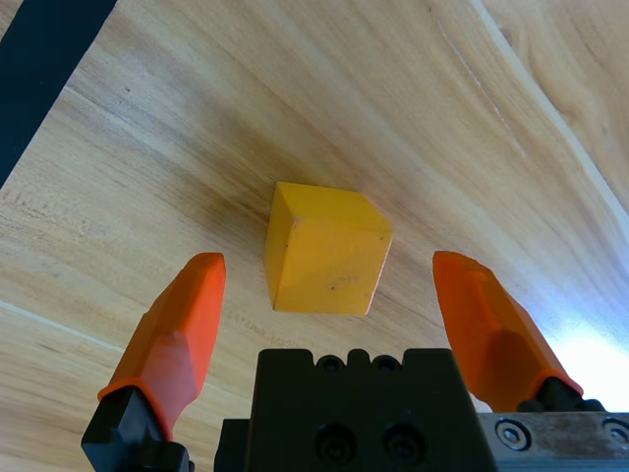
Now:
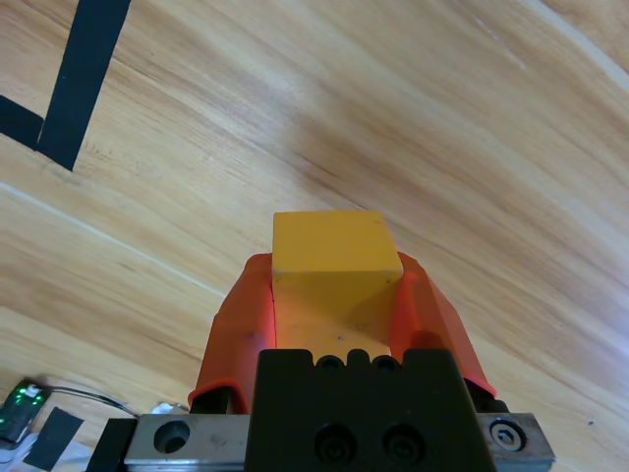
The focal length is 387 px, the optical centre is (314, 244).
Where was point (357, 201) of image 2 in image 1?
hidden
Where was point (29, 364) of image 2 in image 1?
out of view
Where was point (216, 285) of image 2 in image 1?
hidden
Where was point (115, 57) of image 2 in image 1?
[71, 86]
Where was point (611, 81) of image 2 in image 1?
[587, 175]
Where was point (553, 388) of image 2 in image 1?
hidden
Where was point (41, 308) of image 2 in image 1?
out of view
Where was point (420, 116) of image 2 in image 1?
[426, 192]
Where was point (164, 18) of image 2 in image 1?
[151, 48]
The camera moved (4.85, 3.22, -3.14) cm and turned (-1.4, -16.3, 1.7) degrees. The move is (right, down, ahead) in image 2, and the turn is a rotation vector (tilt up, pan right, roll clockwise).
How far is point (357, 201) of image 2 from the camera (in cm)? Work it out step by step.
Same point in image 1: hidden, so can't triangulate
Depth ~ 21.3 cm
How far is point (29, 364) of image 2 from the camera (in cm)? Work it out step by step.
Same point in image 1: out of view, so can't triangulate
Depth ~ 28.0 cm
